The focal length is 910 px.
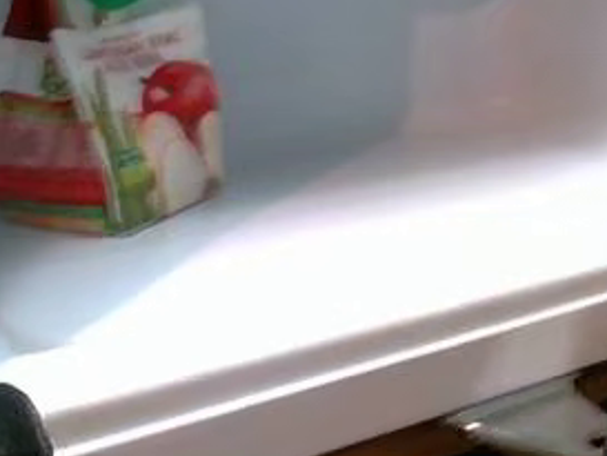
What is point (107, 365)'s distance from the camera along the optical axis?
0.220m

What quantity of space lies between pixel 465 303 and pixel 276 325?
61 millimetres

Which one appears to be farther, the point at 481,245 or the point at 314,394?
the point at 481,245

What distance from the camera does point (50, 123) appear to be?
1.070 feet

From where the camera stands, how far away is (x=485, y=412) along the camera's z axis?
10.67 inches

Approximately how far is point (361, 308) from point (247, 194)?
4.75 inches

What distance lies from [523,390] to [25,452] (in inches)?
8.72

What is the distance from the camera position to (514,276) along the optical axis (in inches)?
11.18

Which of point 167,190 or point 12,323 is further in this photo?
point 167,190

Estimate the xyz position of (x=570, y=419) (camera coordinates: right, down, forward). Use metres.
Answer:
(0.080, 0.058, 0.268)

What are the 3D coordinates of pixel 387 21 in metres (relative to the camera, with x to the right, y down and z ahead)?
(0.043, -0.105, 0.482)

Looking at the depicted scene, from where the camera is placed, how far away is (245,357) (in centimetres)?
23.4

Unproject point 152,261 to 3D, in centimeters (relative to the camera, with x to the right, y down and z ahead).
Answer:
(-5.0, 1.2, 29.5)

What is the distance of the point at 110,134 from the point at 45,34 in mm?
41

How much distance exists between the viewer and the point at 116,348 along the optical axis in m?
0.230

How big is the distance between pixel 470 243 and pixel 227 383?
11.6cm

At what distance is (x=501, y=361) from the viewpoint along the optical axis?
0.905ft

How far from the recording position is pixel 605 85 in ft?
1.459

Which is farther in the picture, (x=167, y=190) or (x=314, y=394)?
(x=167, y=190)

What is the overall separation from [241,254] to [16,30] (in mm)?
115

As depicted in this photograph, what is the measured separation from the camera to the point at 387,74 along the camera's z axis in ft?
1.578
